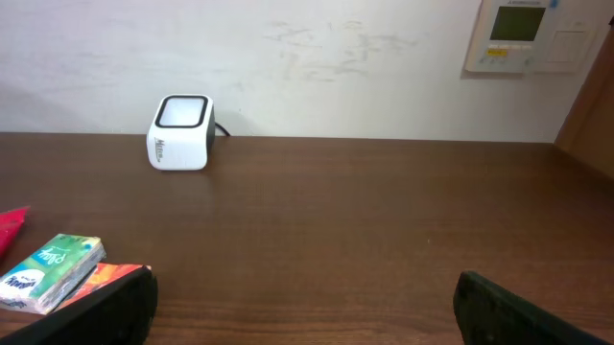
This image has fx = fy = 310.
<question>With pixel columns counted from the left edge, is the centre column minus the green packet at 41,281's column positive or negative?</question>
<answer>positive</answer>
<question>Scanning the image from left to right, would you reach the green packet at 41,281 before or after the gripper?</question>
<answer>before</answer>
